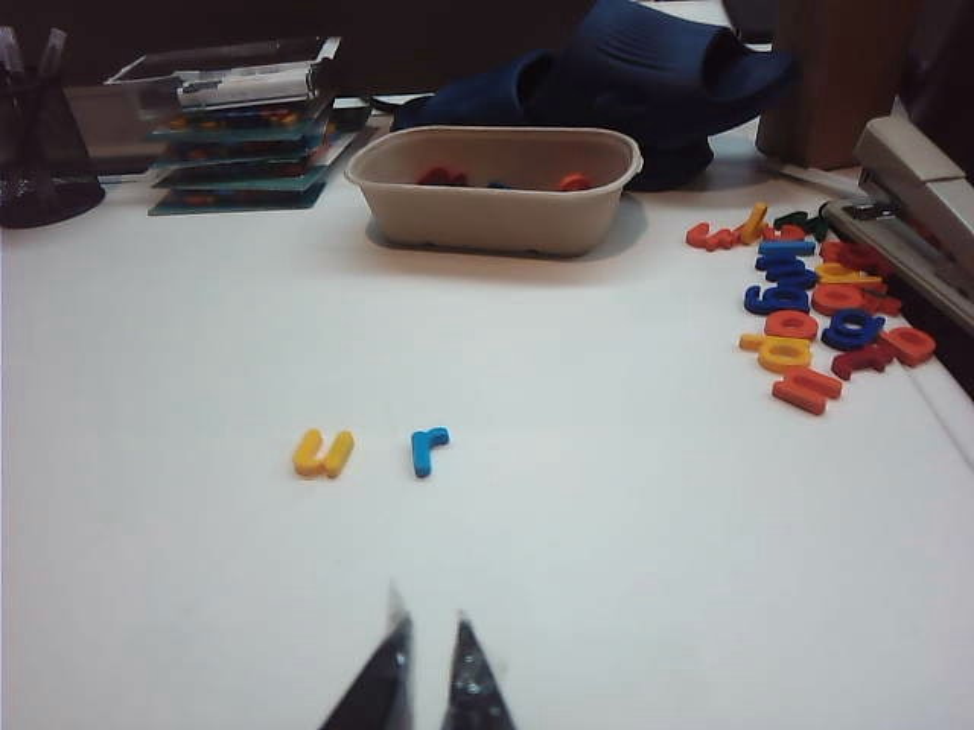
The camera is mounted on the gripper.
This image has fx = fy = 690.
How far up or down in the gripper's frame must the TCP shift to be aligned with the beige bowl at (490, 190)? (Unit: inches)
Down 1.8in

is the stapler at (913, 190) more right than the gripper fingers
Yes

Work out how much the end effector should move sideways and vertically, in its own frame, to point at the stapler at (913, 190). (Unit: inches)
Right 9.0in, then down 1.4in

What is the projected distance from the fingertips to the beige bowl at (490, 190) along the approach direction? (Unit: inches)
13.3in

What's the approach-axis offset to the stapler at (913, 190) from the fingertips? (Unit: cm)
31.1cm

